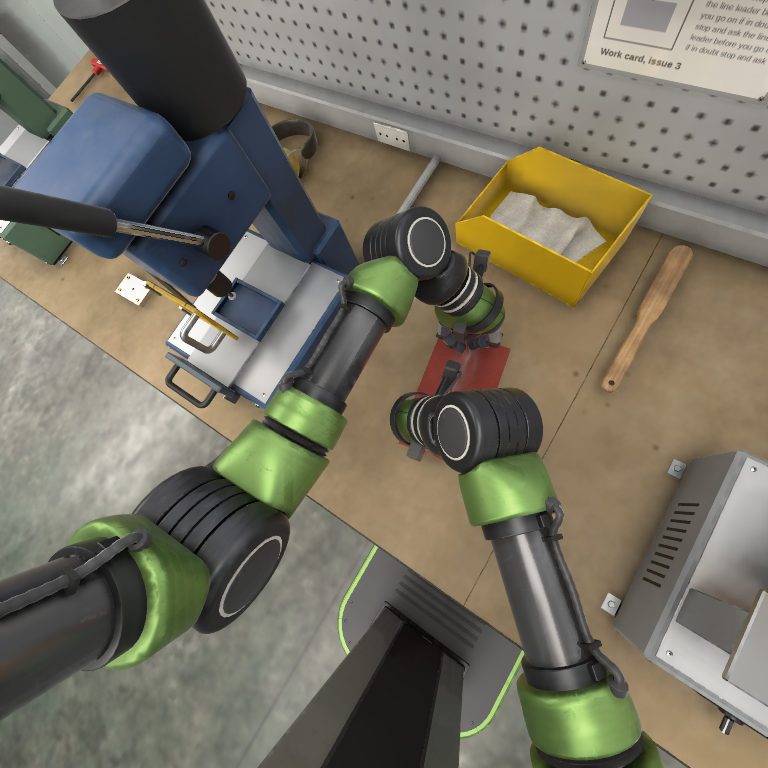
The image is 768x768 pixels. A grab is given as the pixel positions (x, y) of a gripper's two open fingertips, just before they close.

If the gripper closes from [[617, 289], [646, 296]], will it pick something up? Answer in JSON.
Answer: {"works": false, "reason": "finger_hits_object"}

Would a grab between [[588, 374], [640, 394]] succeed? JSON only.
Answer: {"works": false, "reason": "off_balance"}

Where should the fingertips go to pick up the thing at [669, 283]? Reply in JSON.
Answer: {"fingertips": [[624, 317], [656, 330]]}

